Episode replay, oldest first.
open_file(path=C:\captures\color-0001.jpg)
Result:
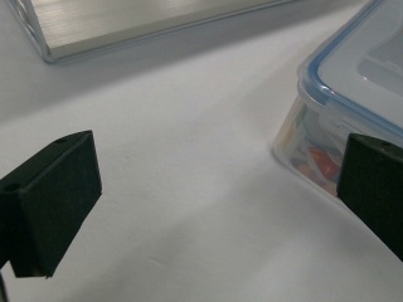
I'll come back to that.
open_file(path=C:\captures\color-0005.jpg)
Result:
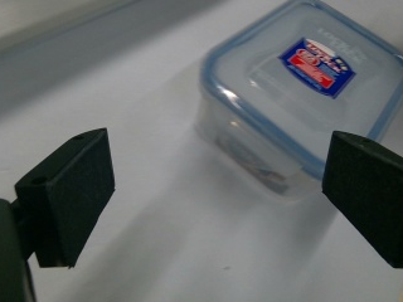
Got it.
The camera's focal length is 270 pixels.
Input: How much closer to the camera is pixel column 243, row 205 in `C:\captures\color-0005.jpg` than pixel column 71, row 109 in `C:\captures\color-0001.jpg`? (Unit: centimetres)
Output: 3.3cm
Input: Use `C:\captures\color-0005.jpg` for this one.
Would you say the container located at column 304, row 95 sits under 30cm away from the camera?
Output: yes
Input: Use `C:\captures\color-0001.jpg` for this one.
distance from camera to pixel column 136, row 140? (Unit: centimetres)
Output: 18.2cm
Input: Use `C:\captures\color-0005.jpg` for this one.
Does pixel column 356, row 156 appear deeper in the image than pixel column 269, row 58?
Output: no
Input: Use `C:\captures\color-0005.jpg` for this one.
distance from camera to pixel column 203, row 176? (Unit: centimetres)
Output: 16.2cm
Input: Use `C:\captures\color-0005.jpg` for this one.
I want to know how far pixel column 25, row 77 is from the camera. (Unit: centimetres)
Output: 17.4cm
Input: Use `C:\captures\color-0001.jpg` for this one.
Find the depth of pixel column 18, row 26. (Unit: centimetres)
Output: 23.8cm
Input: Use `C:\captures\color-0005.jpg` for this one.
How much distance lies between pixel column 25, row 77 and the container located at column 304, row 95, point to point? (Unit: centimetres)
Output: 16.9cm
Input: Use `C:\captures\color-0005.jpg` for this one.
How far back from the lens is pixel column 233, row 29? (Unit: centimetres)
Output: 23.8cm
